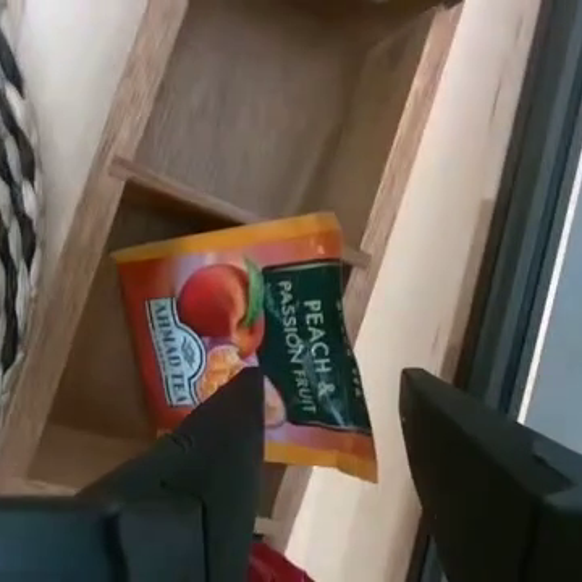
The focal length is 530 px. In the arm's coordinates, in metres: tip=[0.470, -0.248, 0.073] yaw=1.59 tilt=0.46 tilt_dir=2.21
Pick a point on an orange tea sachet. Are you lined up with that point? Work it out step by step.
Orange tea sachet: pixel (233, 291)
Where the gripper would land: (284, 355)
Offset right in the image ≈ -0.010 m
Offset up in the image ≈ 0.015 m
Image right, in the arm's axes = (cos(yaw), sin(yaw)) = (cos(1.59), sin(1.59)) = (-0.019, 1.000)
Image up, in the arm's axes = (-sin(yaw), cos(yaw)) = (-1.000, -0.019)
Move = offset right * image right + offset up * image up = -0.010 * (-0.019, 1.000) + 0.015 * (-1.000, -0.019) = (-0.015, -0.010) m
Goal = tip + move = (0.470, -0.248) + (-0.015, -0.010) = (0.455, -0.258) m
Length of the move = sqrt((-0.015)^2 + (-0.010)^2) = 0.018 m
Lined up (within 0.02 m)? 0.018 < 0.02, so yes
